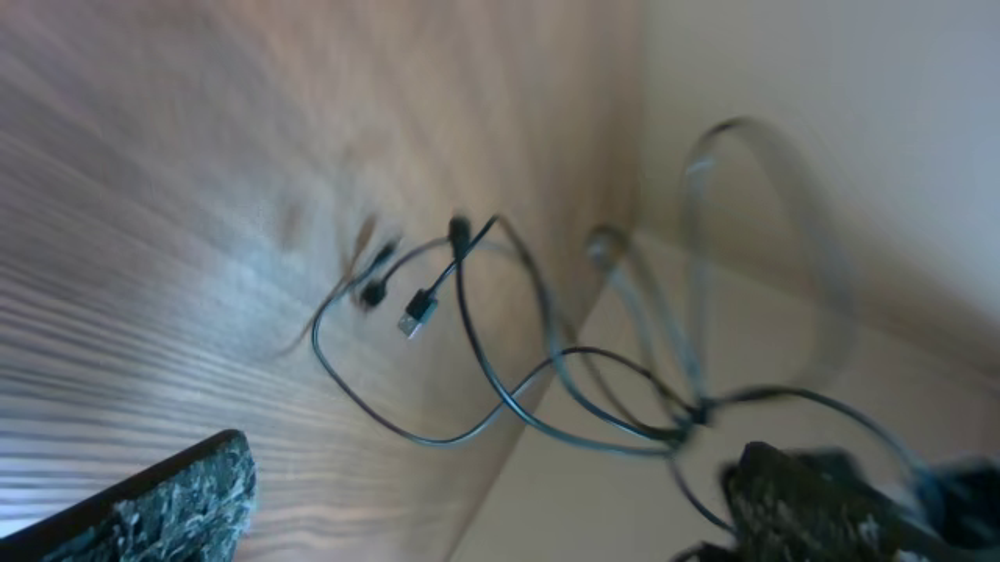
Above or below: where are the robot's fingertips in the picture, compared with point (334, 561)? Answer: The robot's fingertips appear above point (334, 561) in the picture.
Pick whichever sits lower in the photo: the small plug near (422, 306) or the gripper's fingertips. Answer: The gripper's fingertips are lower in the photo.
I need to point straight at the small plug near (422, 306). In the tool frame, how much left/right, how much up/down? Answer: Move the gripper 6.5 centimetres left and 13.1 centimetres down.
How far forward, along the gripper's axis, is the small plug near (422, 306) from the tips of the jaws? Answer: Still 29.7 centimetres.
